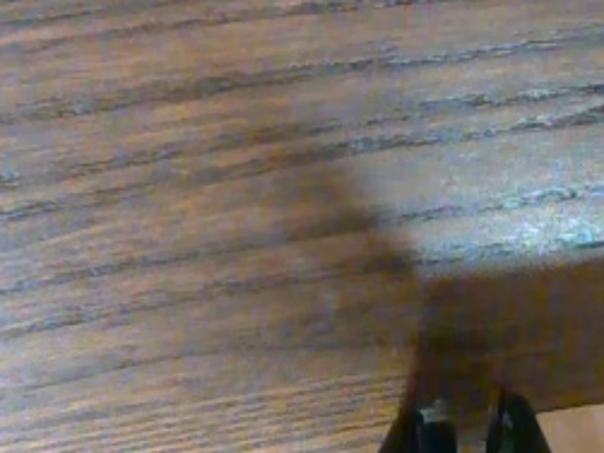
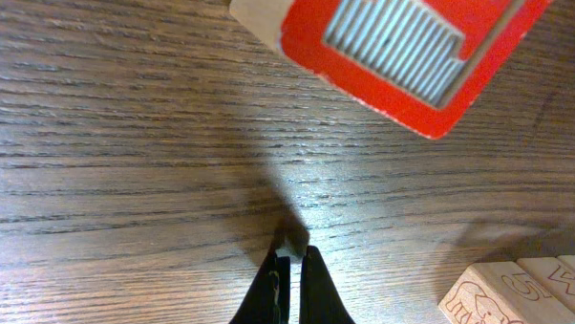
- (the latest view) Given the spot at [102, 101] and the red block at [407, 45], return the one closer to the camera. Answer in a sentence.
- The red block at [407, 45] is the nearer one.
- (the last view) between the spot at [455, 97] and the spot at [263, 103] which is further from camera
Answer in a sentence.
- The spot at [263, 103] is further.
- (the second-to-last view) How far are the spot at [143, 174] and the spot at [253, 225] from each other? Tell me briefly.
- Approximately 1 cm.
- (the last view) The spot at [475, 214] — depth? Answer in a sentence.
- It's 12 cm away.
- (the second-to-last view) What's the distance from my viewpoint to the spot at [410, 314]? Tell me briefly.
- Roughly 9 cm from the viewpoint.
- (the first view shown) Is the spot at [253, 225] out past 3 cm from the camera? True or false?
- true
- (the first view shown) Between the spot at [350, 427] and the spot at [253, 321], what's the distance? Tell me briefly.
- Best guess: 2 cm.
